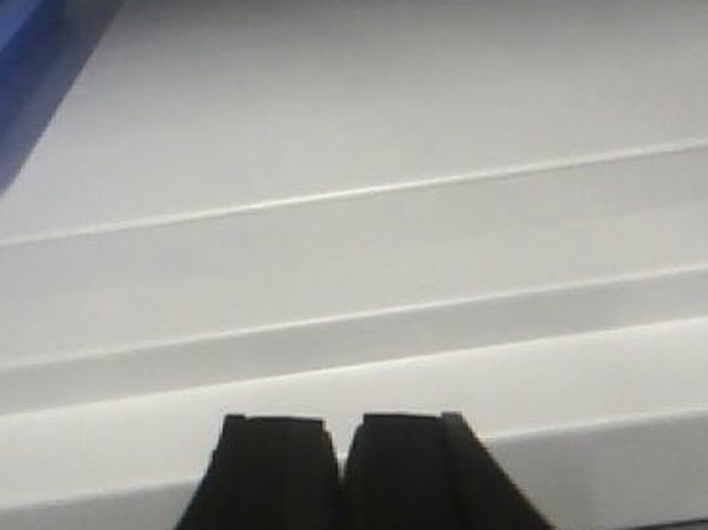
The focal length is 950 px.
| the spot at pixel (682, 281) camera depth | 18.6 cm. |
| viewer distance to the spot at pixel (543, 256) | 19.5 cm. |
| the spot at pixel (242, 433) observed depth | 10.6 cm. |
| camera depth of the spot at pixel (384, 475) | 9.7 cm. |
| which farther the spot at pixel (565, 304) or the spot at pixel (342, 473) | The spot at pixel (565, 304). |
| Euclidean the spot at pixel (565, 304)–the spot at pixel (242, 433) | 9.8 cm. |
